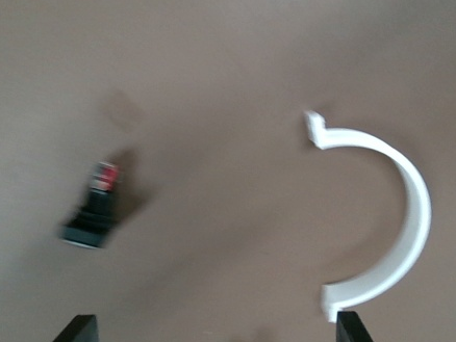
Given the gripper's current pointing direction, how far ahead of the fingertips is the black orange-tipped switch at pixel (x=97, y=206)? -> That'd be 14.5 centimeters.
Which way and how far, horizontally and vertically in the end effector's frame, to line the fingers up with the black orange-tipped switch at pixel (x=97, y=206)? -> The gripper should go 10.2 centimeters left and 2.2 centimeters up.
